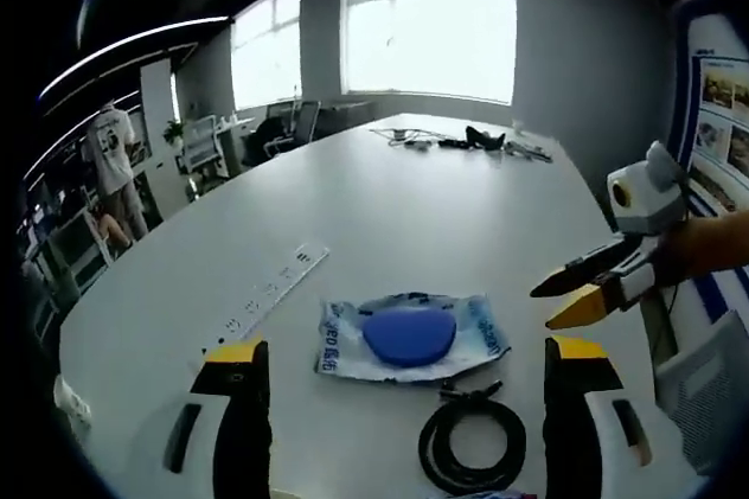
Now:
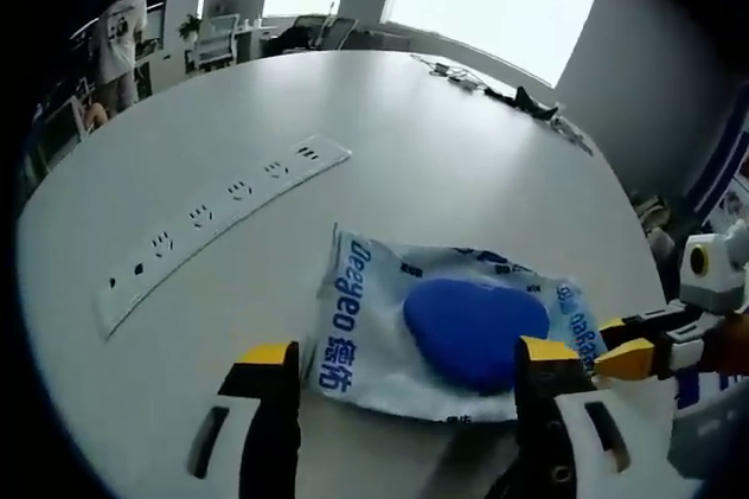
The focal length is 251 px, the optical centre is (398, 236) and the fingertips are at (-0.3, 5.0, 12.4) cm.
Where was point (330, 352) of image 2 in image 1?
[326, 354]
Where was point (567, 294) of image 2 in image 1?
[476, 305]
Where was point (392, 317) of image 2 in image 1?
[357, 338]
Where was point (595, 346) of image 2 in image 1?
[493, 334]
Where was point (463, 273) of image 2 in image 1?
[398, 308]
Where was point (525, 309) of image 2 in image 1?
[435, 320]
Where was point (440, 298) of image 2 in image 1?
[382, 323]
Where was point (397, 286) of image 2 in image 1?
[358, 322]
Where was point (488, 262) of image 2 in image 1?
[415, 298]
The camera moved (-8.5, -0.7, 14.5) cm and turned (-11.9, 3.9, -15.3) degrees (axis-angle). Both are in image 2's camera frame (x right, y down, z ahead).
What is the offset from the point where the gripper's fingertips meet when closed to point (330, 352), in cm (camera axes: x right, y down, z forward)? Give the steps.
In image 1: (326, 354)
Lens distortion: too large to triangulate
Depth by eye ≈ 11.1 cm
Right of the camera ≈ -3.3 cm
Down from the camera ≈ 5.7 cm
From the fingertips = (right, down, depth) - fingertips = (-3.3, 5.7, 11.1) - (-0.3, 5.0, 12.4) = (-3.0, 0.7, -1.3) cm
Between the fingers? maybe
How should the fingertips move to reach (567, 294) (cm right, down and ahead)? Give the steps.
In image 1: (476, 305)
Lens distortion: too large to triangulate
Depth by eye ≈ 17.9 cm
Right of the camera ≈ 14.7 cm
Down from the camera ≈ 5.1 cm
From the fingertips = (right, down, depth) - fingertips = (14.7, 5.1, 17.9) - (-0.3, 5.0, 12.4) = (15.0, 0.1, 5.5) cm
Between the fingers? no
